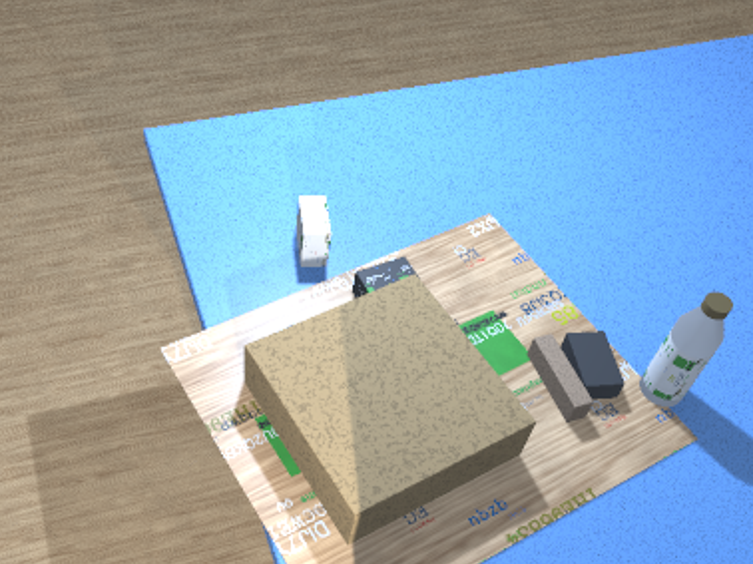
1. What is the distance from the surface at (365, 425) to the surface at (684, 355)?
0.38 m.
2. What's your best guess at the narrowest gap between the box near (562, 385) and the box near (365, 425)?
0.08 m.
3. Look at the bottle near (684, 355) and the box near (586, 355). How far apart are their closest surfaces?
0.03 m.
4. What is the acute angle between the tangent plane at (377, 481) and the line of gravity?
90°.
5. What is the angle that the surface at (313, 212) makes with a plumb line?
89°.
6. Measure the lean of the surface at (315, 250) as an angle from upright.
0°.
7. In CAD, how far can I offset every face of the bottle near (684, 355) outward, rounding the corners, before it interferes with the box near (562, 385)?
0.09 m.
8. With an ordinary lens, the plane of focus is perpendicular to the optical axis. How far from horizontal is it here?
41°.
